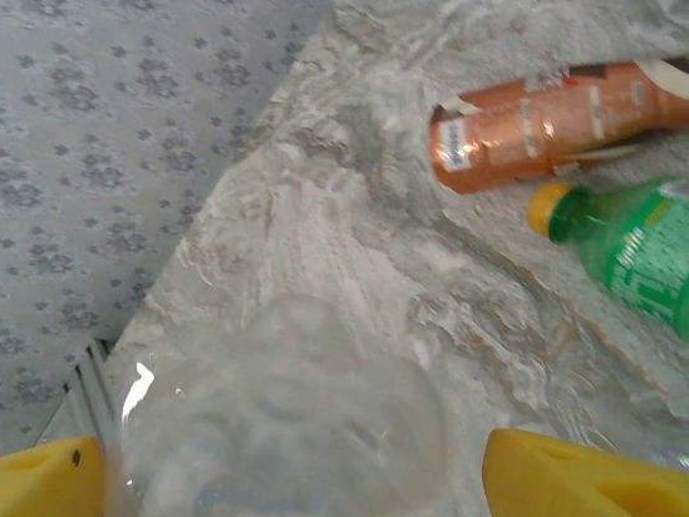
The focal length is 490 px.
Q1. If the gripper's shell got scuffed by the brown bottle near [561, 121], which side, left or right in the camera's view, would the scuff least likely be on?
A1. left

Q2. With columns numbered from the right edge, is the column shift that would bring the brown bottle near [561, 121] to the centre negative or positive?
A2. positive

